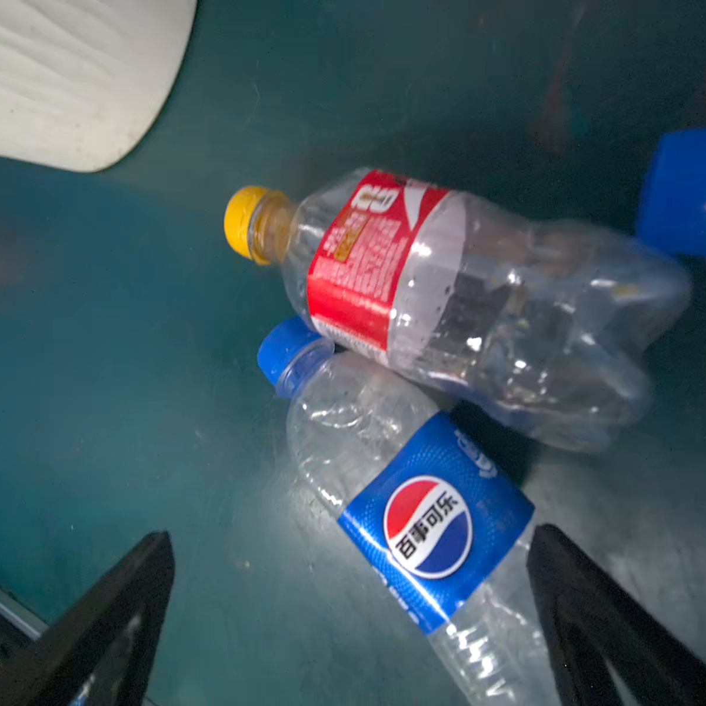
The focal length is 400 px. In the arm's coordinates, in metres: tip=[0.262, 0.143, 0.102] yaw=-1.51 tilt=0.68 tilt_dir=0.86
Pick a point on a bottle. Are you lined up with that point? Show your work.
Bottle: pixel (425, 503)
Spot straight below the gripper: (394, 489)
Offset right in the image ≈ 0.010 m
Offset up in the image ≈ -0.003 m
Image right, in the arm's axes = (cos(yaw), sin(yaw)) = (cos(-1.51), sin(-1.51)) = (0.061, -0.998)
Image up, in the arm's axes = (-sin(yaw), cos(yaw)) = (0.998, 0.061)
Move = offset right * image right + offset up * image up = 0.010 * (0.061, -0.998) + (-0.003) * (0.998, 0.061) = (-0.002, -0.010) m
Goal = tip + move = (0.262, 0.143) + (-0.002, -0.010) = (0.260, 0.133) m
Length of the move = sqrt((-0.002)^2 + (-0.010)^2) = 0.010 m
Lined up (within 0.02 m)? 0.010 < 0.02, so yes
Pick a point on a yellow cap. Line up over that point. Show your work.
Yellow cap: pixel (248, 197)
Spot straight below the gripper: (394, 489)
Offset right in the image ≈ -0.070 m
Offset up in the image ≈ 0.099 m
Image right, in the arm's axes = (cos(yaw), sin(yaw)) = (cos(-1.51), sin(-1.51)) = (0.061, -0.998)
Image up, in the arm's axes = (-sin(yaw), cos(yaw)) = (0.998, 0.061)
Move = offset right * image right + offset up * image up = -0.070 * (0.061, -0.998) + 0.099 * (0.998, 0.061) = (0.095, 0.076) m
Goal = tip + move = (0.262, 0.143) + (0.095, 0.076) = (0.357, 0.219) m
Length of the move = sqrt(0.095^2 + 0.076^2) = 0.122 m
Lined up already (within 0.02 m)? 0.122 >= 0.02, so no
